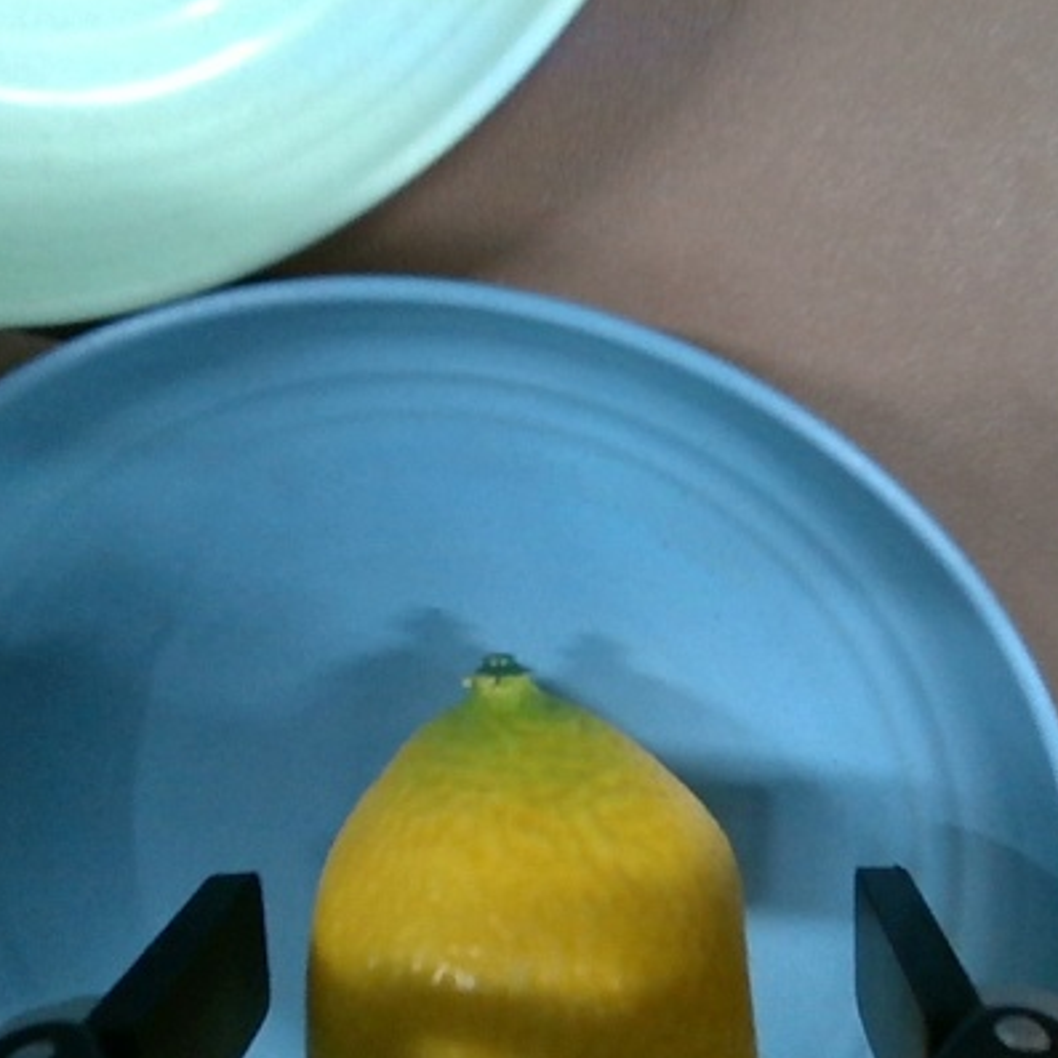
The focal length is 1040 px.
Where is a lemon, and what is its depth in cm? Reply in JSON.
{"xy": [531, 920], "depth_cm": 11.3}
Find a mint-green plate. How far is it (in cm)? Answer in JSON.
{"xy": [171, 107], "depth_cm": 13.5}
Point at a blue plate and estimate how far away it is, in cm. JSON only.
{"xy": [891, 560], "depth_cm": 14.1}
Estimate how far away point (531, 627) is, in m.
0.15
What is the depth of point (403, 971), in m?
0.11
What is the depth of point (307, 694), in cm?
16.0
